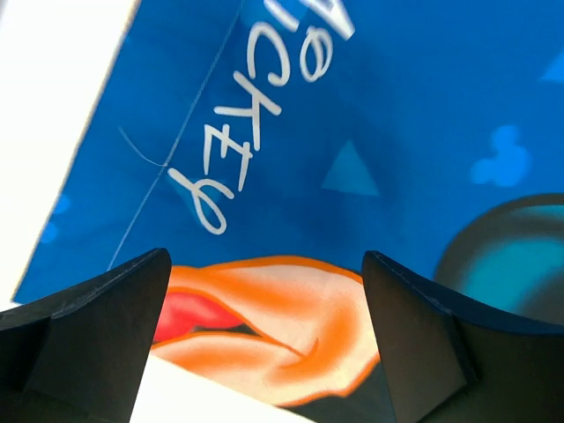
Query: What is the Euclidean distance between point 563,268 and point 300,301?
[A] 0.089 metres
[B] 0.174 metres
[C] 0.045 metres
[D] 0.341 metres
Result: B
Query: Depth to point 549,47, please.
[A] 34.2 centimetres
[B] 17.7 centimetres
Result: B
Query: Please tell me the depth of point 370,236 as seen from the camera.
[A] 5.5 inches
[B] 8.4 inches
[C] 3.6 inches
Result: B
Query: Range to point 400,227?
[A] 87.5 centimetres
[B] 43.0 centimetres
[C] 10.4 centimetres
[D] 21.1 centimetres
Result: D
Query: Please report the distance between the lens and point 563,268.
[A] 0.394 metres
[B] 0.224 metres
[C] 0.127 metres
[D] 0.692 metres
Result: B
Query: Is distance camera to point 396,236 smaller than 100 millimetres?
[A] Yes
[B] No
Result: B
